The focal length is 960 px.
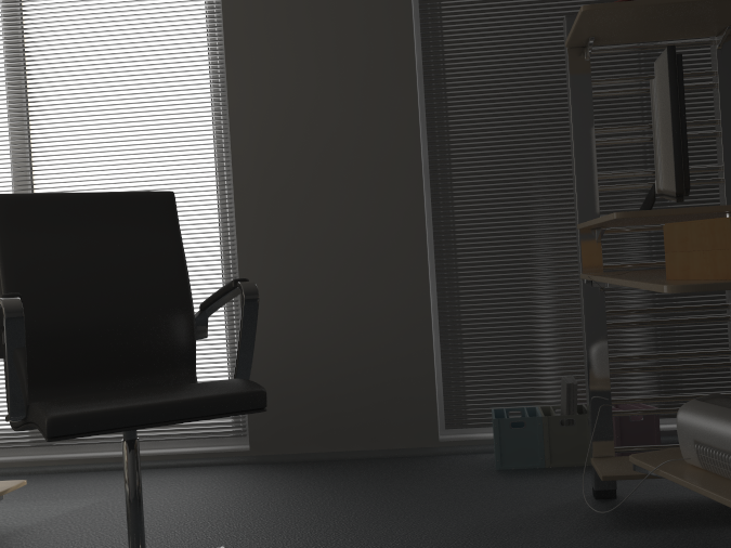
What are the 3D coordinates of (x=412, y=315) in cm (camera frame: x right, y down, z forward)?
(19, 17, 400)

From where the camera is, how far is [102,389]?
99.5 inches

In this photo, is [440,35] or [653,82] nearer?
[653,82]

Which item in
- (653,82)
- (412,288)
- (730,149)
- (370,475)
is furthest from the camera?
(412,288)

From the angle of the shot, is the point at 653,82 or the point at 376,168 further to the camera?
the point at 376,168

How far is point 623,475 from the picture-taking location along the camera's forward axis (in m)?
2.81

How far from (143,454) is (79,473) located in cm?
27

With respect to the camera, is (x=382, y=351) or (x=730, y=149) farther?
(x=382, y=351)

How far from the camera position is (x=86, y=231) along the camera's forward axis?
2.58 meters

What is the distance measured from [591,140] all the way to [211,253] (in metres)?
1.89

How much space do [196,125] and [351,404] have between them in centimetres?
141

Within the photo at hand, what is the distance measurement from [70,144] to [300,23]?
113cm

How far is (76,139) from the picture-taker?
13.8ft

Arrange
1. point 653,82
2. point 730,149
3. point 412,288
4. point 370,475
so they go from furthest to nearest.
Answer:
point 412,288 → point 370,475 → point 730,149 → point 653,82

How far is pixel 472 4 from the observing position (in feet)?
13.2

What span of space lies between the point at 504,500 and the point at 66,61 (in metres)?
2.73

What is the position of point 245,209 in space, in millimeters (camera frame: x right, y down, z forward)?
(-506, -272, 4065)

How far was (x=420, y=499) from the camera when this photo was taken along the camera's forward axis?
3.24 m

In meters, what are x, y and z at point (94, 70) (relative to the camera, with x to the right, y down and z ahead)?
(-1.21, -0.91, 4.32)

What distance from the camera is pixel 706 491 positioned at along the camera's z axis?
79.4 inches

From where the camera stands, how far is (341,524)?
9.85 feet

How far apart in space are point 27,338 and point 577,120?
178cm

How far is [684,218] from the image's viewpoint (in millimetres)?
2514
